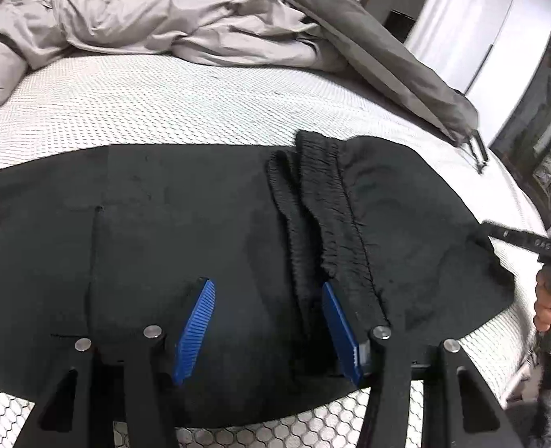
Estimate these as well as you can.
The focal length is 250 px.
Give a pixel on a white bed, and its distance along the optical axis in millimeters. (154, 99), 304 millimetres
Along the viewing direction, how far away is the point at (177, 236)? 170 millimetres
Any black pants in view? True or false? True
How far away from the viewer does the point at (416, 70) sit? 494 millimetres
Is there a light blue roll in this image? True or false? False
